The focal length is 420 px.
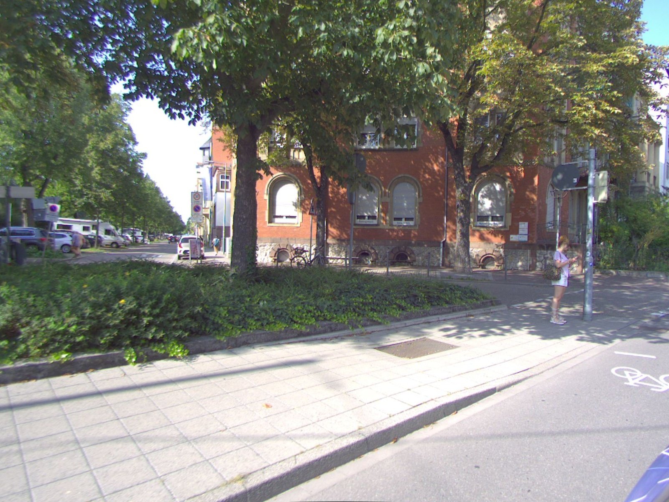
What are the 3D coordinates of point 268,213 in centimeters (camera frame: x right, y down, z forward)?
(-359, -196, 2258)

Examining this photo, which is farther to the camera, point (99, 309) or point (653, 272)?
point (653, 272)

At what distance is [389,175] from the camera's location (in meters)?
22.3

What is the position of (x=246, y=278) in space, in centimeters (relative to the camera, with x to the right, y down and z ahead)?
(-166, 51, 792)

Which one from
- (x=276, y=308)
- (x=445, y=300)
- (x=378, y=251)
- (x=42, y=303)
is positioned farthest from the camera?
(x=378, y=251)

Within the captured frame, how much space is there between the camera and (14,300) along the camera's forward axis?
4.37 metres

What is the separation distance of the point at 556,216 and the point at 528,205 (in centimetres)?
312

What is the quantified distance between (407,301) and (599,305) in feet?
18.5

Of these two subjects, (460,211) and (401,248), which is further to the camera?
(401,248)

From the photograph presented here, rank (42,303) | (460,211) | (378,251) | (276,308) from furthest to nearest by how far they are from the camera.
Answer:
1. (378,251)
2. (460,211)
3. (276,308)
4. (42,303)

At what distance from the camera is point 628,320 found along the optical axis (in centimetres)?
868

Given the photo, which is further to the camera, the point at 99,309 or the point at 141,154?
the point at 141,154

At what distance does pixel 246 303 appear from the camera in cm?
588

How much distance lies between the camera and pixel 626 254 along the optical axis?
21417 millimetres

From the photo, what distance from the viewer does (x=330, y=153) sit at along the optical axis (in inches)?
295

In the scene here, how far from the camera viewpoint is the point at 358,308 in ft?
22.3

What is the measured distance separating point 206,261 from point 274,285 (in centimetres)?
296

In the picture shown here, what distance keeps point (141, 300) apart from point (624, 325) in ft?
28.4

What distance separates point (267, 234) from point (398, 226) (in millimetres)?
7092

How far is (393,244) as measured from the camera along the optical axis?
73.1 ft

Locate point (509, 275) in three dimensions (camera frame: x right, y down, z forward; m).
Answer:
(7.24, 0.98, 17.00)

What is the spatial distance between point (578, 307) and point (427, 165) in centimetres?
1313

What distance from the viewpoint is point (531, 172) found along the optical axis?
20223 millimetres
